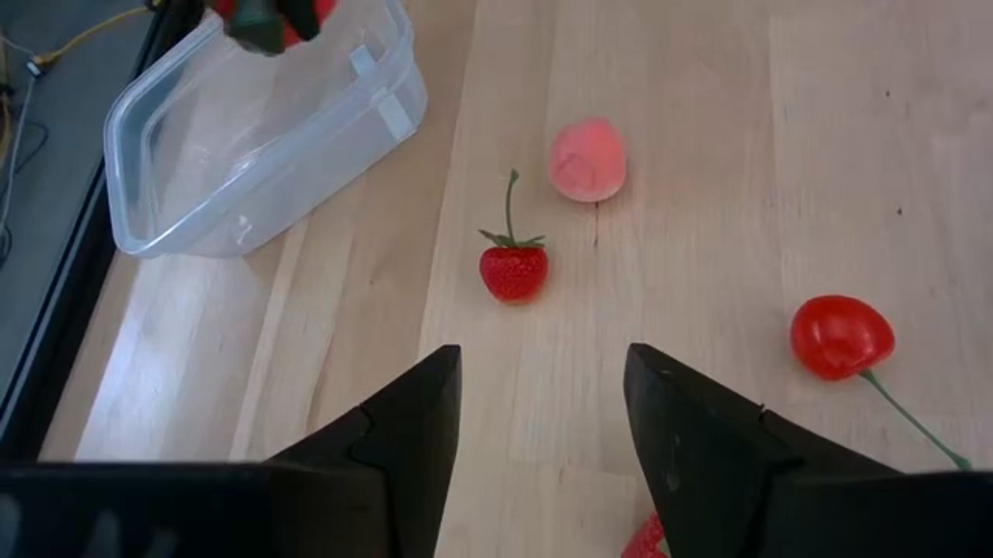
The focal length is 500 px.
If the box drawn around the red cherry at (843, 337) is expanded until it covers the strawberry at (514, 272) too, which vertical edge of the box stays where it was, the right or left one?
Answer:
Right
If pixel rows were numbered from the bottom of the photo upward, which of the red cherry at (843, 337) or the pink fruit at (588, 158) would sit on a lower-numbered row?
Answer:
The red cherry
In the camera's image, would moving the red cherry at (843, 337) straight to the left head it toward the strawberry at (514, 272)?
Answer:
Yes
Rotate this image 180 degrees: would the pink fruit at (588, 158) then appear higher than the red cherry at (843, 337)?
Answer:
No
